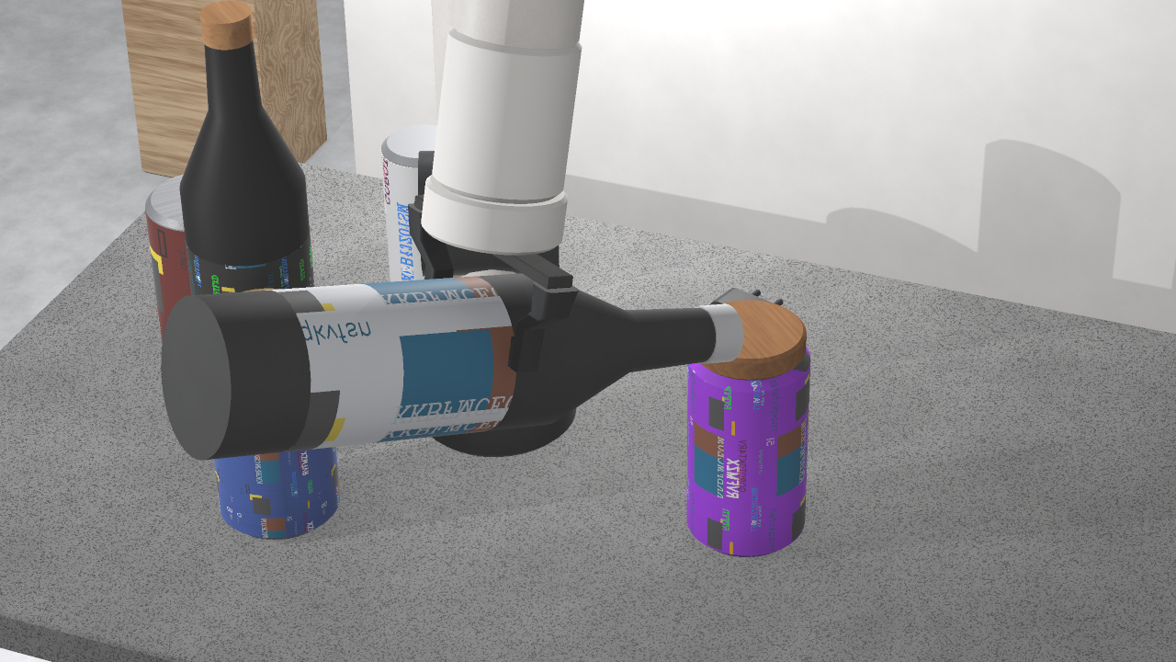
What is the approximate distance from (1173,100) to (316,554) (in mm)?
770

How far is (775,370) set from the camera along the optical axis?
156.6cm

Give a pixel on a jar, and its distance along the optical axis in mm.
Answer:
(751, 437), 1585 mm

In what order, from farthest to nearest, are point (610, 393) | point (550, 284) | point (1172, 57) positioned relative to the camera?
point (1172, 57), point (610, 393), point (550, 284)

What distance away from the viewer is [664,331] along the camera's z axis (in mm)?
1378

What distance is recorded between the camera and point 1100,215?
6.885 feet

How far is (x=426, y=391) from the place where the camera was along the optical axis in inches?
50.40

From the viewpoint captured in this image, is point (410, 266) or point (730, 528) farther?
point (410, 266)

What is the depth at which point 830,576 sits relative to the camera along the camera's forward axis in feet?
5.33

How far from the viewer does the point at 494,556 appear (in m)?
1.65

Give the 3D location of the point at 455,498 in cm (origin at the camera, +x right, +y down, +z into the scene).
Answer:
(-8.2, 10.4, 169.4)

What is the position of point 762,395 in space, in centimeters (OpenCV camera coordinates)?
(10.0, 3.7, 156.9)

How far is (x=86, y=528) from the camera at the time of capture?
5.497ft

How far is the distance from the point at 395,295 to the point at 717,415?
13.59 inches

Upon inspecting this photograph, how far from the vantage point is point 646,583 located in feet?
5.32

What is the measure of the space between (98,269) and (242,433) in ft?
2.36

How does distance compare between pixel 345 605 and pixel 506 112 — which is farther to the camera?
pixel 345 605

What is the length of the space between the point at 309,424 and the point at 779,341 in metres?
0.40
